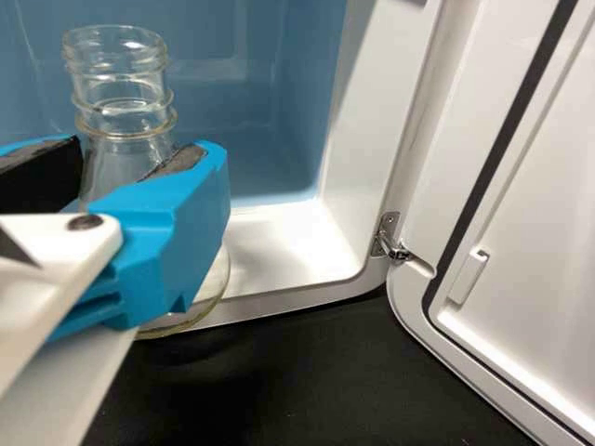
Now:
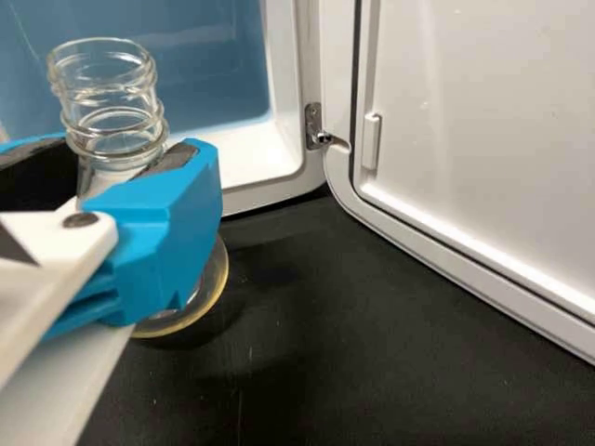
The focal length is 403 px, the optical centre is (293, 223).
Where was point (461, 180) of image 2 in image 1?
[584, 352]
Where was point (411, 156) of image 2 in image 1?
[519, 306]
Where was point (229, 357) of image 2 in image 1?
out of view
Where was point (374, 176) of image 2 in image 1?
[458, 308]
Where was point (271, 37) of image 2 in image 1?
[342, 122]
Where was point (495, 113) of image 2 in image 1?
out of view
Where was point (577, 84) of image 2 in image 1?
out of view
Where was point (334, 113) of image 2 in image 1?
[422, 233]
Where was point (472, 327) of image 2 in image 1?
out of view
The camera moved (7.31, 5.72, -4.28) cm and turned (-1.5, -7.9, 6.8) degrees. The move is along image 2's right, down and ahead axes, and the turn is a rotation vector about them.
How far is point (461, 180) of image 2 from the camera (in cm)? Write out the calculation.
In image 1: (584, 352)
Lens distortion: small
With the camera's turn undone = (584, 352) rotated by (1.5, 7.9, -6.8) degrees = (691, 313)
Shift in x = 691 − 461 = 230 px
Pixels from centre = 691 − 293 = 398 px
Depth = (focal length × move right − pixels from centre × move ahead) / shift = (403 × 7.31 − 398 × (-4.28)) / 230 = (2945.93 − (-1703.44)) / 230 = 4649.37 / 230 = 20.2 cm
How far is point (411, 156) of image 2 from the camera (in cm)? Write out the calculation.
In image 1: (519, 306)
Lens distortion: small
With the camera's turn undone = (519, 306) rotated by (1.5, 7.9, -6.8) degrees = (606, 269)
Shift in x = 606 − 411 = 195 px
Pixels from centre = 606 − 293 = 313 px
Depth = (focal length × move right − pixels from centre × move ahead) / shift = (403 × 7.31 − 313 × (-4.28)) / 195 = (2945.93 − (-1339.64)) / 195 = 4285.57 / 195 = 22.0 cm
